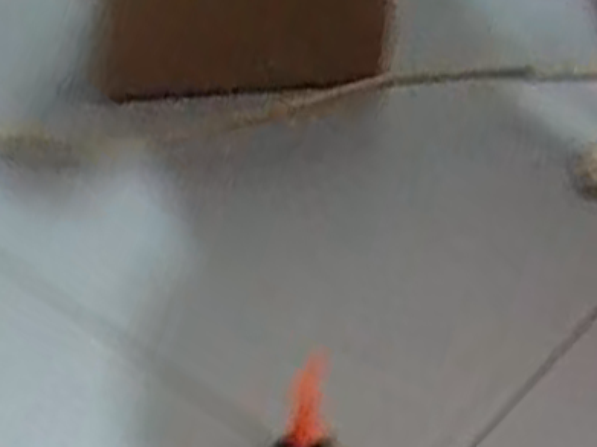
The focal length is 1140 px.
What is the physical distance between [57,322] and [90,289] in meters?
0.028

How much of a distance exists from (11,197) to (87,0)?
288mm

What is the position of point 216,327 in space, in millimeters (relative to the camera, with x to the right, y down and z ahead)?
(-49, 61, 667)

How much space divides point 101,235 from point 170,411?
0.431 ft

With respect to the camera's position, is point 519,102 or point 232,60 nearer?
point 519,102

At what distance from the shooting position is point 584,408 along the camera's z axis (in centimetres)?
76.6

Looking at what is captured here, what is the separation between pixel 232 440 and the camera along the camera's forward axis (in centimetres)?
60.6

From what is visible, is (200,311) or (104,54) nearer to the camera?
(200,311)

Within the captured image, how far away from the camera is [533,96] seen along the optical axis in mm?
864

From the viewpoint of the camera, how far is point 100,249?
695 mm

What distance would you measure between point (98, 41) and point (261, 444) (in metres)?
0.491

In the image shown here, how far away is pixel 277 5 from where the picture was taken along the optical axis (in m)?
0.931

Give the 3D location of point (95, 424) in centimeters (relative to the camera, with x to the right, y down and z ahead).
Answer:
(-11.1, 11.0, 62.0)

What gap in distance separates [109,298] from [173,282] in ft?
0.131

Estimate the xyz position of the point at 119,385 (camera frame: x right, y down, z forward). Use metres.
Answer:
(-0.102, 0.092, 0.644)

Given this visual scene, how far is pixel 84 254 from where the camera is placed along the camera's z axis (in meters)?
0.693

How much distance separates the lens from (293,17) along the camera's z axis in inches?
37.19

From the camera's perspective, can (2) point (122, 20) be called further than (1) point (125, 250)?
Yes

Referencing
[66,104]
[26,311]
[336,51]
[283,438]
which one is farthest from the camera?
[336,51]

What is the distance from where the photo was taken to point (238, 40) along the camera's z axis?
95.8cm

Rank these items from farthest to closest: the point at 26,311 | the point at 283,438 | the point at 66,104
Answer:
the point at 66,104, the point at 26,311, the point at 283,438

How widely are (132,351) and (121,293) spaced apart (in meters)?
0.039

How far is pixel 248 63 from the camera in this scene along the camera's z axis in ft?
3.275
